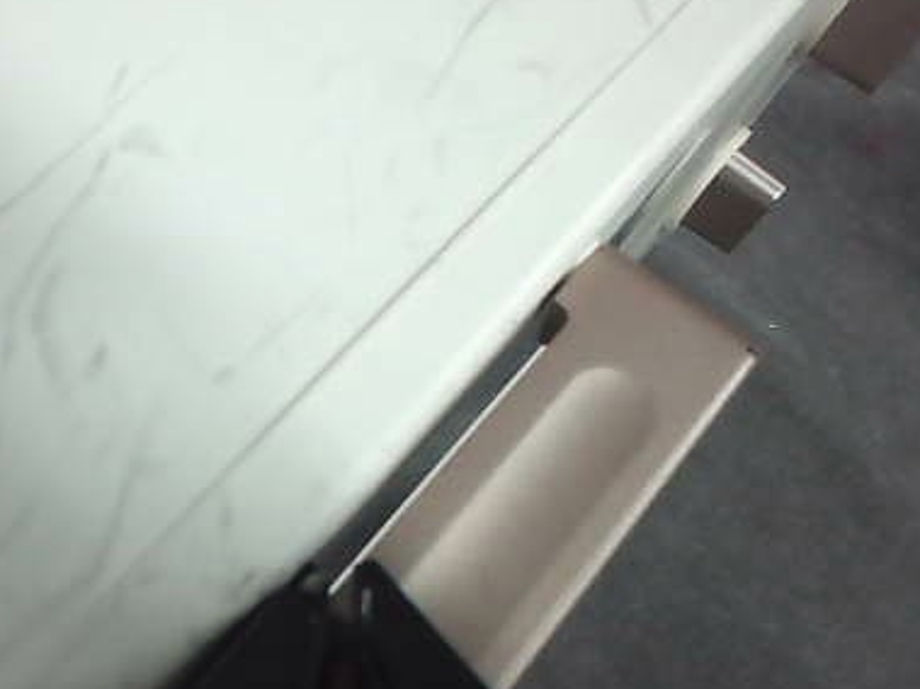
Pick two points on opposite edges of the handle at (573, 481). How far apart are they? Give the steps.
Actual size: about 2.2 cm
Edges: (487, 417), (631, 524)
Size in the image = sqrt((631 - 487)^2 + (524 - 417)^2) = 179 px
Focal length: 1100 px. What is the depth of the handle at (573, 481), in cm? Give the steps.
Distance = focal length * actual size / size in the image = 1100 * 2.2 / 179 = 13.5 cm
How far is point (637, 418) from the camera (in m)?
0.143
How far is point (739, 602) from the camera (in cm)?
33.6
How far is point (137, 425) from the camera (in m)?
0.118
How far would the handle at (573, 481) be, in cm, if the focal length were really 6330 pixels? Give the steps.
Distance = focal length * actual size / size in the image = 6330 * 2.2 / 179 = 77.8 cm
